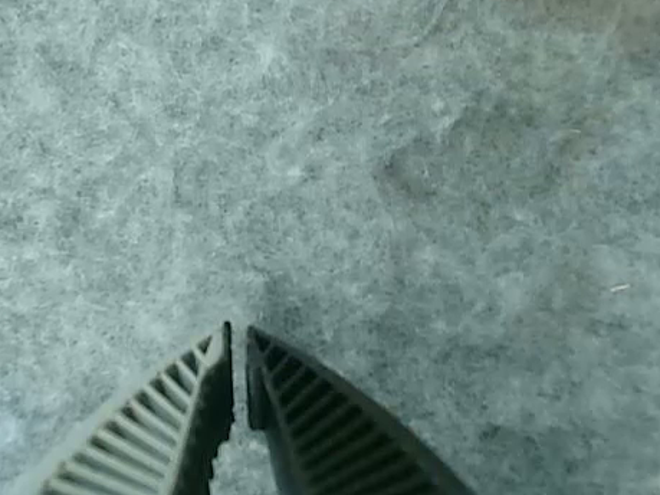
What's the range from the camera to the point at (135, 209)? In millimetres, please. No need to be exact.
I'd estimate 181mm.

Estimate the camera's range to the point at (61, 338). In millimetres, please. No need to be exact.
About 174mm.

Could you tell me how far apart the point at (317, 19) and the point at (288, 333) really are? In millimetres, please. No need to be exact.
Roughly 92mm in a straight line.

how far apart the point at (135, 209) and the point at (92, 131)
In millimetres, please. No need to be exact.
About 27mm, straight-line.

